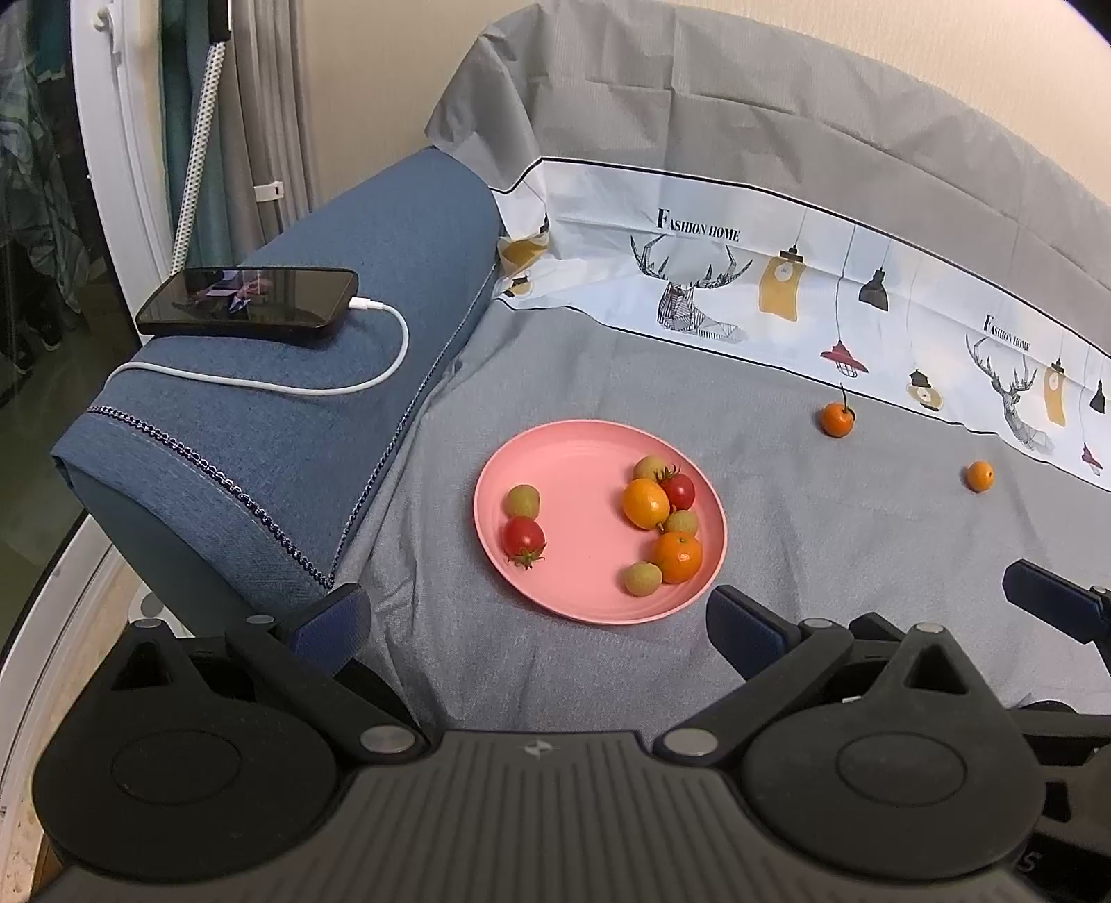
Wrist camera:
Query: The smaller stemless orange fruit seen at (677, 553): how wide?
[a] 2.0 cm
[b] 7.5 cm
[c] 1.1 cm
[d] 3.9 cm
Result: d
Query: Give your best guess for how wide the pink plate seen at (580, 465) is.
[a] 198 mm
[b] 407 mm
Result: a
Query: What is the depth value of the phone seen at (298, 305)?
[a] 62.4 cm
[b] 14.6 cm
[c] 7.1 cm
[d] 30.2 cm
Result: d
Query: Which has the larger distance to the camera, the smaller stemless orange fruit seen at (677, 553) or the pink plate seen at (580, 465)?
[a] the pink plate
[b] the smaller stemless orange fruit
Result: a
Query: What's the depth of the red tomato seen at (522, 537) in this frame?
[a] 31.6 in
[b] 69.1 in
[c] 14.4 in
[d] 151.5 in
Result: c
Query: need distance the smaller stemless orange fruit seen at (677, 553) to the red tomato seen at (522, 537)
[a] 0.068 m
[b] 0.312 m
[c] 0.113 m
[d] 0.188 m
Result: c
